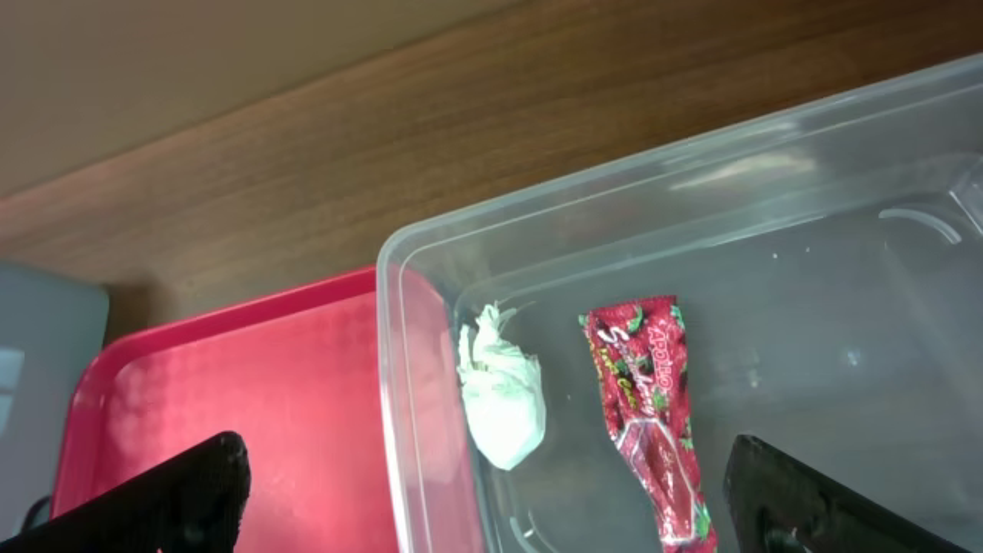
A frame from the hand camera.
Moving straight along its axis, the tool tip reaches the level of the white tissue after 156 mm.
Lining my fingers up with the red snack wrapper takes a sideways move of 84 mm right.
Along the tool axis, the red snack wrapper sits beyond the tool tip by 173 mm.
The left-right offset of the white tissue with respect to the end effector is 6 mm right.
